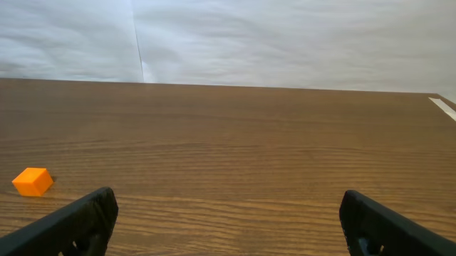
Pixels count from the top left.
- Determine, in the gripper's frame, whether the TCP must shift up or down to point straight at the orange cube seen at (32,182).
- Down
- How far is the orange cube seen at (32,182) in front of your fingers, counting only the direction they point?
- About 0.149 m
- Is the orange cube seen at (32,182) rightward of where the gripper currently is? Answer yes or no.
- No
